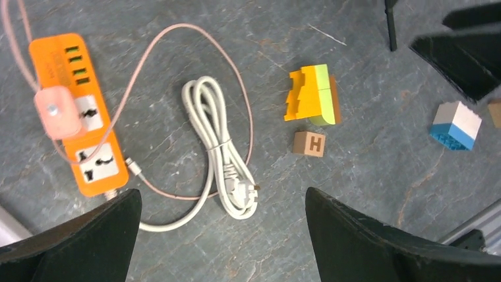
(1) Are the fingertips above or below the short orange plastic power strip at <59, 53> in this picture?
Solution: Below.
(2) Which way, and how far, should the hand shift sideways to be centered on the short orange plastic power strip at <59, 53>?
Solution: Left 15.7cm.
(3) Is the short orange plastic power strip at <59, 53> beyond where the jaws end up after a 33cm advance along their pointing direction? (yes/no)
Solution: No.
